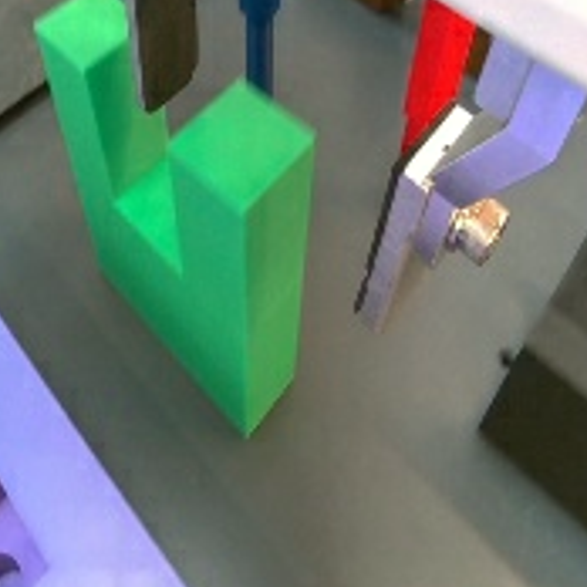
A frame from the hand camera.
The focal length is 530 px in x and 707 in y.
Q: Camera distance of pixel (413, 231), in centimetres? Reply in plain English.
A: 12.0 cm, roughly.
Q: From pixel (436, 11), how far is pixel (399, 261), in centimetres? Reply in plain English.
A: I get 11.3 cm.
Q: I want the one farther from the camera, pixel (436, 11) or pixel (399, 261). Reply in plain English.
A: Pixel (436, 11) is the farther one.
Q: depth check: pixel (393, 82) beyond pixel (379, 565)? True or false?
A: true
